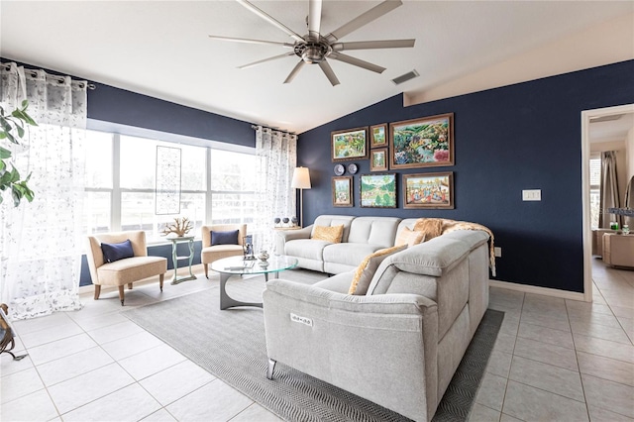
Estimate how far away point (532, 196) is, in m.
3.574
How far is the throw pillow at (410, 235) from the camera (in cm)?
359.6
